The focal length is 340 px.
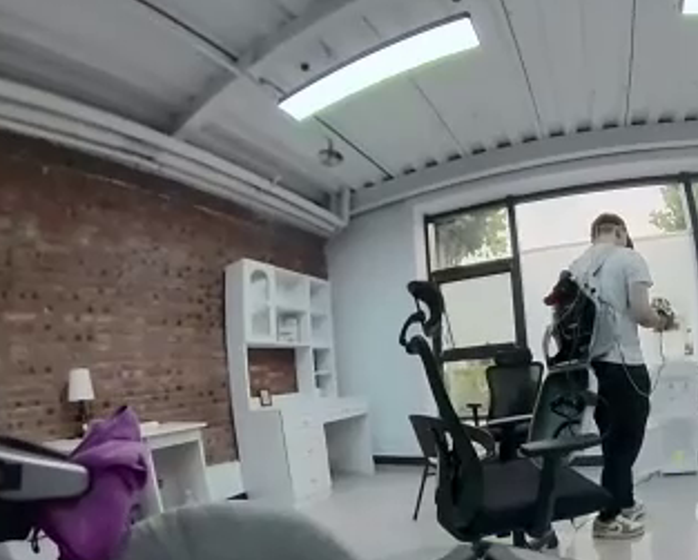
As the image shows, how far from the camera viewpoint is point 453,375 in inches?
125.27

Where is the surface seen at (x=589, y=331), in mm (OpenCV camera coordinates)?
(954, 166, 1125)

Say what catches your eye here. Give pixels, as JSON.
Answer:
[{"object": "cloth", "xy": [101, 489]}, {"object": "window", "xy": [670, 210]}]

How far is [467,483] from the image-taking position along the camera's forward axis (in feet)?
2.692

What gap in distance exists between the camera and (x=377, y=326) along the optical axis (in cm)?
346.6

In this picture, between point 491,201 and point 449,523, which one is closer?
point 449,523

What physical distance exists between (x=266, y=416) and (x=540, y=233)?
279.5 cm

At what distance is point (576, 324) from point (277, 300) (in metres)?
2.487

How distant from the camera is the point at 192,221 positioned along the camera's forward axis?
2.922 m

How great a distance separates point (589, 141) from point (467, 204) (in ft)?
4.314

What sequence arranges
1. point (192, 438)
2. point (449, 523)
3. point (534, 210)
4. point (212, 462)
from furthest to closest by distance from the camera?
point (534, 210)
point (212, 462)
point (192, 438)
point (449, 523)

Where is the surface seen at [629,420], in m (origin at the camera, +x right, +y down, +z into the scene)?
(1.121, 0.535, 0.966)

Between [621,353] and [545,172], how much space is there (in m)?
2.134

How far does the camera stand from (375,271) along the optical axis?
362.1 cm

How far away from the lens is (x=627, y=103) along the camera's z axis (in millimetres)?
2002

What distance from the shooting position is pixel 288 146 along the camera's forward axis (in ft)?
10.221

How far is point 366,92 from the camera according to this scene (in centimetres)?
248.8

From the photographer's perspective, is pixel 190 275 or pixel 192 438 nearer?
pixel 192 438
